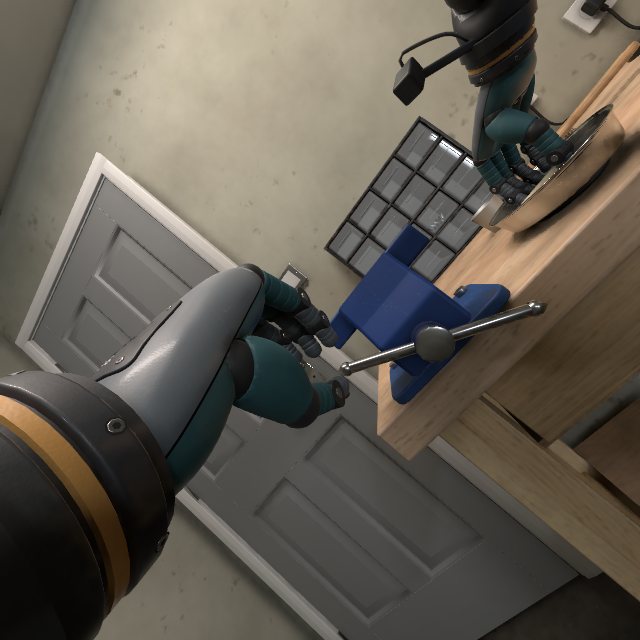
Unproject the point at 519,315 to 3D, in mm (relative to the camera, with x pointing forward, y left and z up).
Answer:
(194, -147, 3)

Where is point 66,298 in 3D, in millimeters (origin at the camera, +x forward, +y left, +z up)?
(1067, 1023, 87)

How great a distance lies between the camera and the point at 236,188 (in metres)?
0.96

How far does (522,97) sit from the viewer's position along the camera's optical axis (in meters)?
0.30

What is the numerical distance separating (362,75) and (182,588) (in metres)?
1.91

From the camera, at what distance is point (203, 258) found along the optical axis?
35.62 inches

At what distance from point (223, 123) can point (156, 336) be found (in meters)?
1.14

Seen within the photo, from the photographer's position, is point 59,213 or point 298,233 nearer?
point 298,233

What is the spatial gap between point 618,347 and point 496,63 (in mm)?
327

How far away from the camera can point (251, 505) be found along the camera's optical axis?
3.277 feet

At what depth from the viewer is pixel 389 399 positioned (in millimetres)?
360

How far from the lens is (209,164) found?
96.8cm

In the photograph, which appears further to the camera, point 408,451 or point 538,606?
point 538,606

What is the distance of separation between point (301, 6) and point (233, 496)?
169.3 centimetres

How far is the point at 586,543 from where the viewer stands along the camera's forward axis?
31.8 cm

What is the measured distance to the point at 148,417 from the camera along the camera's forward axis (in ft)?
0.22

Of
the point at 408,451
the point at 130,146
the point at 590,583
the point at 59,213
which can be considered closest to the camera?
the point at 408,451

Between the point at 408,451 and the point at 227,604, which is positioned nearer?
the point at 408,451

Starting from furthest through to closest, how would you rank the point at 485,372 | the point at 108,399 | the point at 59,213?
the point at 59,213, the point at 485,372, the point at 108,399

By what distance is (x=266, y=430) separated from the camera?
0.94m

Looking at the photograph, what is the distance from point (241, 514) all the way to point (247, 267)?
3.933 feet

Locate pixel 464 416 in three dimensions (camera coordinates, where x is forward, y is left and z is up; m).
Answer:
(0.330, -0.180, -0.120)

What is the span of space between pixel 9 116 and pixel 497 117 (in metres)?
1.73
